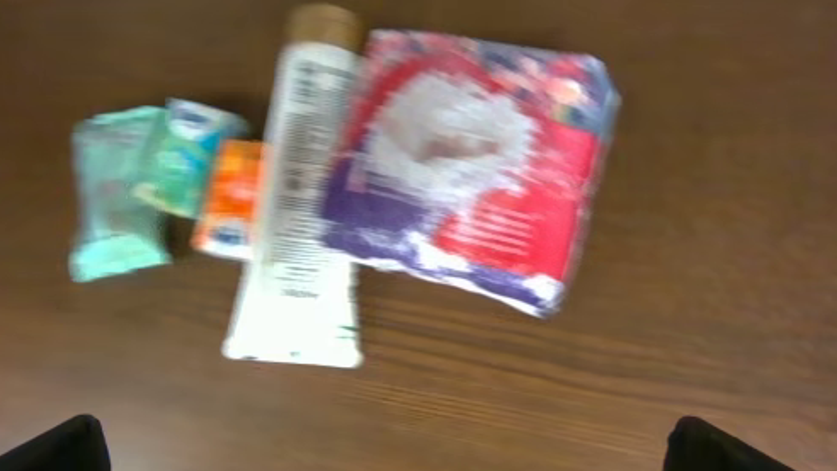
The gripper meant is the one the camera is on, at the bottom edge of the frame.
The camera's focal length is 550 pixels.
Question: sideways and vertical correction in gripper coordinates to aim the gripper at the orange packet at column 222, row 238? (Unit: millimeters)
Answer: left: 100 millimeters / down: 70 millimeters

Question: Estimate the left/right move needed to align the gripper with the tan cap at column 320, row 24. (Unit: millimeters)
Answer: left: 36 millimeters

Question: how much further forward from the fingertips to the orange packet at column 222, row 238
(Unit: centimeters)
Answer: about 24.8 centimeters

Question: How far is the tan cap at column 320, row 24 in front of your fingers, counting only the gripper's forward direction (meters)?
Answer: about 0.283 meters

